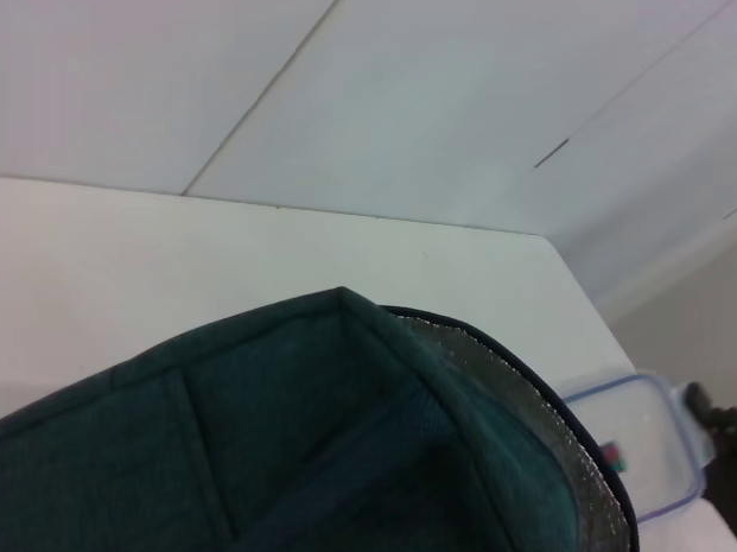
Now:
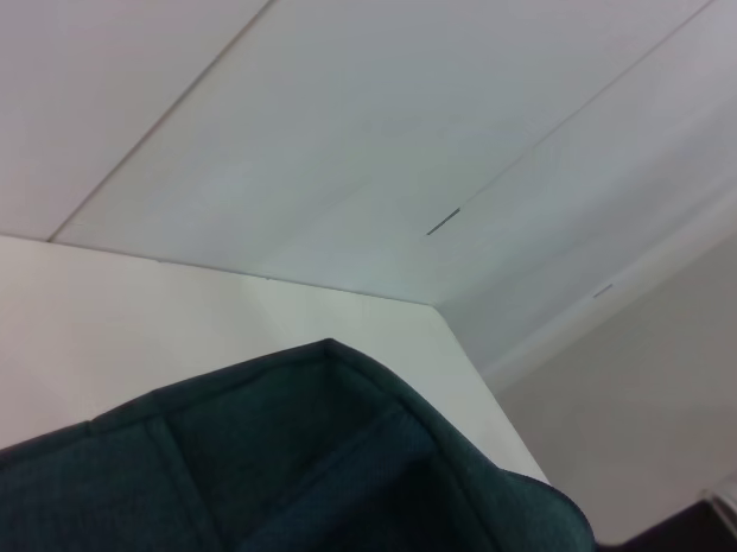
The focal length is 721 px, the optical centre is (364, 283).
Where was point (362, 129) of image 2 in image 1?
[462, 73]
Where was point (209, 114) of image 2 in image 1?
[316, 72]
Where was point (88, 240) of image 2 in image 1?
[215, 192]
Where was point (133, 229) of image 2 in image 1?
[253, 180]
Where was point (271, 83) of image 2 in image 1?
[371, 39]
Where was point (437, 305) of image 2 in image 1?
[548, 236]
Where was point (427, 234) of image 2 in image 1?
[534, 167]
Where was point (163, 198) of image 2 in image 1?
[278, 151]
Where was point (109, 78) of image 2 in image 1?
[226, 50]
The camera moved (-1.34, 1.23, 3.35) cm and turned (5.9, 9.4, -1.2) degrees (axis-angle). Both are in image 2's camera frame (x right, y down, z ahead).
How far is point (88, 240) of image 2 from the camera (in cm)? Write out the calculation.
In image 1: (215, 192)
Lens distortion: small
With the camera's turn undone = (215, 192) rotated by (-5.9, -9.4, 1.2) degrees = (89, 260)
Shift in y = 260 − 240 = 20 px
Pixels from centre = 260 − 283 = -23 px
Depth = (focal length × move down − pixels from centre × move ahead) / shift = (721 × 1.23 − (-23) × 3.35) / 20 = (886.83 − (-77.05)) / 20 = 963.88 / 20 = 48.2 cm
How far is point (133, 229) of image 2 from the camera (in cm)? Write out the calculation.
In image 1: (253, 180)
Lens distortion: small
With the camera's turn undone = (253, 180) rotated by (-5.9, -9.4, 1.2) degrees = (131, 249)
Shift in y = 249 − 229 = 20 px
Pixels from centre = 249 − 283 = -34 px
Depth = (focal length × move down − pixels from centre × move ahead) / shift = (721 × 1.23 − (-34) × 3.35) / 20 = (886.83 − (-113.9)) / 20 = 1000.73 / 20 = 50.0 cm
